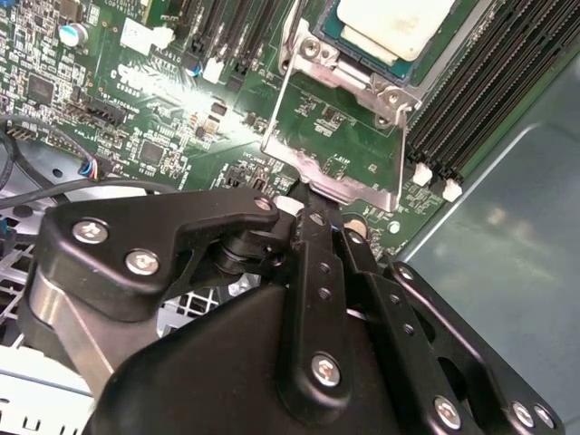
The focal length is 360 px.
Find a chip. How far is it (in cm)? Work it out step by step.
Location: (41, 90)
Edge pixels: (28, 87), (53, 93)
Size in the image = √((53 - 28)² + (93 - 87)²) = 26 px
Actual size ≈ 1.2 cm
Distance = focal length × actual size / size in the image = 360 × 1.2 / 26 = 16.6 cm
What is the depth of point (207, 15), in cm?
15.4
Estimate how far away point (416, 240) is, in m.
0.225
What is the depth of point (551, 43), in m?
0.164
